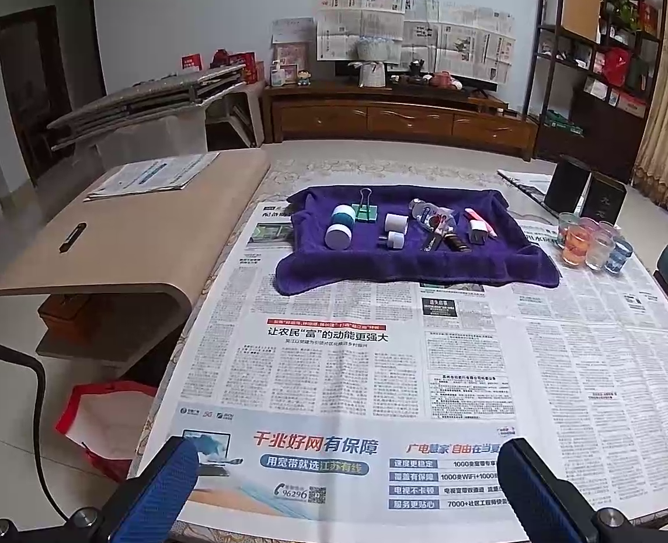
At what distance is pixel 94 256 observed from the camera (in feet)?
1.472

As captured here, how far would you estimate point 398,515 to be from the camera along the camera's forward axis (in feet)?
0.739

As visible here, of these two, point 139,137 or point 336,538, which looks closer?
point 336,538

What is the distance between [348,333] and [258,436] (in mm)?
147

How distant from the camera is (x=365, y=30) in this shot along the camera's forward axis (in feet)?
6.256

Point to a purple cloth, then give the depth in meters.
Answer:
(413, 269), 0.441 meters

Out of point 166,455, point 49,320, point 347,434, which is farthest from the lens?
point 49,320

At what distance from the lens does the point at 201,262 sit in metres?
0.455

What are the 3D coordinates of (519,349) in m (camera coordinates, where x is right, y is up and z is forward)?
(0.208, -0.080, 0.357)

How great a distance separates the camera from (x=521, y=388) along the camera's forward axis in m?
0.314

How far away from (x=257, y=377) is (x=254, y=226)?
298 mm

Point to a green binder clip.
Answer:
(366,208)

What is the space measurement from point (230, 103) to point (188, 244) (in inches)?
76.80

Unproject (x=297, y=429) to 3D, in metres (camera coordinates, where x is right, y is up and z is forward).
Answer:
(-0.033, -0.136, 0.291)

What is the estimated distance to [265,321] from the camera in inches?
15.68

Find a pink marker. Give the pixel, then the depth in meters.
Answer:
(489, 228), 0.535 meters

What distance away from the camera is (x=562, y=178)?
1.955ft

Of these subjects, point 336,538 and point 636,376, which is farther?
point 636,376

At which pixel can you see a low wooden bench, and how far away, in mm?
(121, 248), 460 mm

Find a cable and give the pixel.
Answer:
(36, 400)

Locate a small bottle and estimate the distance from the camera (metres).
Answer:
[427,213], 0.533 metres

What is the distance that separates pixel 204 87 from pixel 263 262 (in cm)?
121.5

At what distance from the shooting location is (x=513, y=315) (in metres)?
0.400
